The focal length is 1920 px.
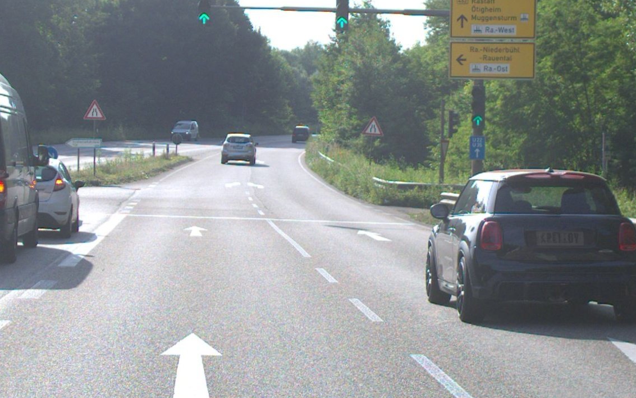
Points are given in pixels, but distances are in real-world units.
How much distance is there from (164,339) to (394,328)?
239cm

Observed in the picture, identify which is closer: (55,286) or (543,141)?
(55,286)

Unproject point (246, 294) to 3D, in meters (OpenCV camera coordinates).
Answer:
(-0.80, 1.07, 21.74)

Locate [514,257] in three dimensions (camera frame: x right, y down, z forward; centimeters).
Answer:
(172, 51, 1697)

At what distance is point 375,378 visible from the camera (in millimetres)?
13668

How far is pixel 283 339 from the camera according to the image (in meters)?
16.2

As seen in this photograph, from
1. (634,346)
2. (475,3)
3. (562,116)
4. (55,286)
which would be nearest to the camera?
(634,346)

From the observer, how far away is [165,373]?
1370 centimetres

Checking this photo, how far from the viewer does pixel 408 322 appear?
1837cm

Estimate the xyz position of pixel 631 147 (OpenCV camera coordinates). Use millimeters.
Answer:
(11641, -1904, 71929)

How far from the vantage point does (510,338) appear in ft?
56.0

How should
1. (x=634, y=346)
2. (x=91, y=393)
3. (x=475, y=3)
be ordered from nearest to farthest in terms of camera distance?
1. (x=91, y=393)
2. (x=634, y=346)
3. (x=475, y=3)

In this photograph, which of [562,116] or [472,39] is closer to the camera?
[472,39]

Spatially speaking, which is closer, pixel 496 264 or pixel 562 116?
pixel 496 264

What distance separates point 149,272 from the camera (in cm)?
2526

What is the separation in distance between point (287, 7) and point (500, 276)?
1396 inches

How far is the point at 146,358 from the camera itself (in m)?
14.7

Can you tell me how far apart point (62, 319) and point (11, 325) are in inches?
38.5

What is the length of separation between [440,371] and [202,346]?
2.37 meters

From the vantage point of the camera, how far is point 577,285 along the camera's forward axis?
16823 millimetres

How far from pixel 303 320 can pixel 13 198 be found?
8668 mm

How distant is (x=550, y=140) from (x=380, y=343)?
6134cm

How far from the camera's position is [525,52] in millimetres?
51493
